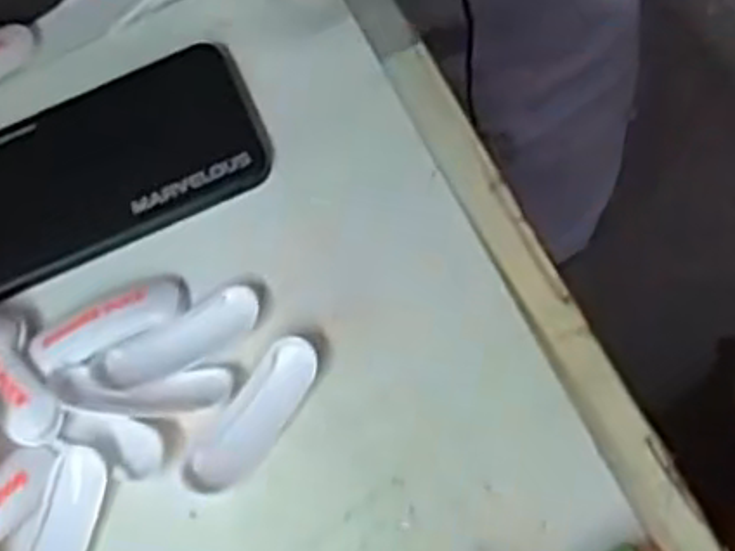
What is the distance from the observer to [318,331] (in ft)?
1.42

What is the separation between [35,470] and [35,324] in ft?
0.21

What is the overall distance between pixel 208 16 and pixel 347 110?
0.267 ft

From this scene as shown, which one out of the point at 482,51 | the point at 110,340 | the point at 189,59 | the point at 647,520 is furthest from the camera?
the point at 482,51

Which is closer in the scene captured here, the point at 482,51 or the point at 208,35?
the point at 208,35

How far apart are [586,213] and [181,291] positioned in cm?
74.7

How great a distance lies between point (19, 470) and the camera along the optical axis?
0.42 meters

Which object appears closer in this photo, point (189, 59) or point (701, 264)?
point (189, 59)

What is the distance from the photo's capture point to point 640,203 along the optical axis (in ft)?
3.92

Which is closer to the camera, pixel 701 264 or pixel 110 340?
pixel 110 340

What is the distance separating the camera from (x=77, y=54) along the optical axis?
498 millimetres

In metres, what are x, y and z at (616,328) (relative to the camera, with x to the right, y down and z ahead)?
(0.273, 0.058, 1.128)

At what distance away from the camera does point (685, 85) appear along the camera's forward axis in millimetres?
1195

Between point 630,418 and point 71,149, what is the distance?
0.871ft

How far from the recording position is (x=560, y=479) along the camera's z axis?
0.40m

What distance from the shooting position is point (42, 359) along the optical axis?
1.421 ft

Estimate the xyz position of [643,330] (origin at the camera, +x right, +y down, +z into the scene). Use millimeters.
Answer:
(304, 60, 1131)

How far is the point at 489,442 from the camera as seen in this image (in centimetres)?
40.5

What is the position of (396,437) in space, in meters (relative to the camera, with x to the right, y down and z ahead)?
(0.011, 0.064, 0.409)

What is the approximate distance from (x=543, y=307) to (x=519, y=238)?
32mm

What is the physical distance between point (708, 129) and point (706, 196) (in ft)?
0.27

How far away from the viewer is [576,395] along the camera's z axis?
409mm

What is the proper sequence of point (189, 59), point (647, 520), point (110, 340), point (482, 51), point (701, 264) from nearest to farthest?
1. point (647, 520)
2. point (110, 340)
3. point (189, 59)
4. point (482, 51)
5. point (701, 264)
